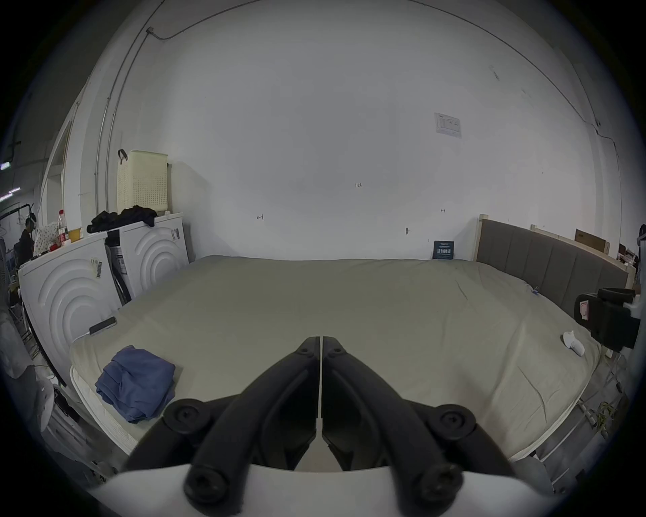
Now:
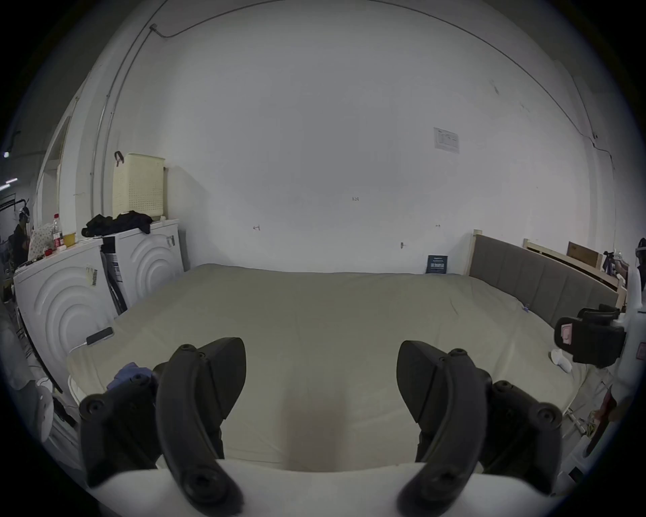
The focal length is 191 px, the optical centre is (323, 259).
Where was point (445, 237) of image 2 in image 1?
[451, 222]
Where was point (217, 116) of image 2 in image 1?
[218, 110]
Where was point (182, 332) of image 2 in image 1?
[183, 317]
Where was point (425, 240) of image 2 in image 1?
[430, 226]
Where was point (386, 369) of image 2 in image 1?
[391, 350]
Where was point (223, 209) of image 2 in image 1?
[226, 200]
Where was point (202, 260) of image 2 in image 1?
[207, 252]
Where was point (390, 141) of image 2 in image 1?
[390, 126]
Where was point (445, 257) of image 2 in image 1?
[452, 243]
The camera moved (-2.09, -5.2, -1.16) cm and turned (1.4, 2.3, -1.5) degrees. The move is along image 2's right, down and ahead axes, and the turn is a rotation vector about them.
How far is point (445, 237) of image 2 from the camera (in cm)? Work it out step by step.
In image 1: (451, 222)
Lens distortion: too large to triangulate
Depth by eye ≈ 120.6 cm
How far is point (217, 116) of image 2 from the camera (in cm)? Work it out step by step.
In image 1: (218, 110)
Lens distortion: too large to triangulate
Depth by eye ≈ 98.5 cm
